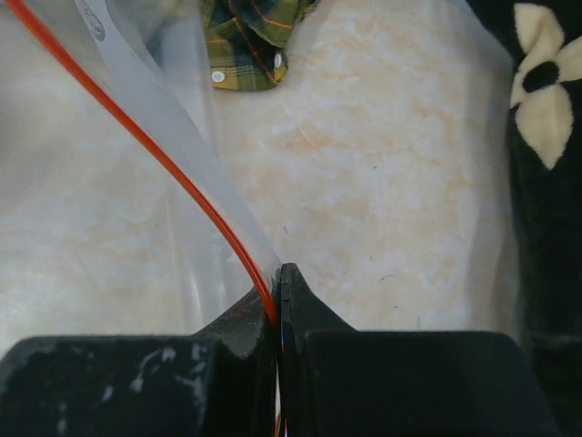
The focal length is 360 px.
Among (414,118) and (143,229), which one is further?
(414,118)

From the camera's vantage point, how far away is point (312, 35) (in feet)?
1.233

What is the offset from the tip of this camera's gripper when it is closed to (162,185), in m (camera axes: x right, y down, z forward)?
(-0.109, -0.052, 0.164)

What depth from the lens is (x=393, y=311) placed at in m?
0.323

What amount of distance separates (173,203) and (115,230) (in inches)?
2.06

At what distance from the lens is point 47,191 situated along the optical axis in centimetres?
29.5

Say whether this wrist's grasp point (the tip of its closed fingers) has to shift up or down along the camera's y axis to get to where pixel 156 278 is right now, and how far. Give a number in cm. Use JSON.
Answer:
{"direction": "down", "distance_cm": 2.7}

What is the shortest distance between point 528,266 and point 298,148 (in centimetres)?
23.4

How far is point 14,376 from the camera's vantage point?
31 mm

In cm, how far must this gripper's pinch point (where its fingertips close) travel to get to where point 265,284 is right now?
3.3

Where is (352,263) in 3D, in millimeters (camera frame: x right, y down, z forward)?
(56, 38, 326)

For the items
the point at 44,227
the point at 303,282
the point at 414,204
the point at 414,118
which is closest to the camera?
the point at 303,282

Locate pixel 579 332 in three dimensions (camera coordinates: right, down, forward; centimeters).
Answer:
(20.3, 7.8, 24.8)

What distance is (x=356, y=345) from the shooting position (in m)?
0.034

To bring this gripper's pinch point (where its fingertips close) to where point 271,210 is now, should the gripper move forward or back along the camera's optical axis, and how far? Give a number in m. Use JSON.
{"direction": "forward", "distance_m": 0.176}

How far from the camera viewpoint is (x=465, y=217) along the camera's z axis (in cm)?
35.7

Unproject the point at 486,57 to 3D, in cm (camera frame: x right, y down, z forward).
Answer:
(22.8, -19.0, 41.0)

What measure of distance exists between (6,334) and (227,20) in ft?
1.073

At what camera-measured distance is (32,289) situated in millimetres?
277

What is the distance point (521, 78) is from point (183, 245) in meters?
0.343

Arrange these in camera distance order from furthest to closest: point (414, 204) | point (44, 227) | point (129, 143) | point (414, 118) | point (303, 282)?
1. point (414, 118)
2. point (414, 204)
3. point (129, 143)
4. point (44, 227)
5. point (303, 282)

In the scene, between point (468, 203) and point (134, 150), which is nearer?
point (134, 150)

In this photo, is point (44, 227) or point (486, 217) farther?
point (486, 217)

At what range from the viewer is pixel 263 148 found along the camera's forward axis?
337 millimetres

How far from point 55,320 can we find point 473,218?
1.266ft

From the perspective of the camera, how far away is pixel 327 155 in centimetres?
34.7

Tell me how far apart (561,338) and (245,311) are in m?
0.271
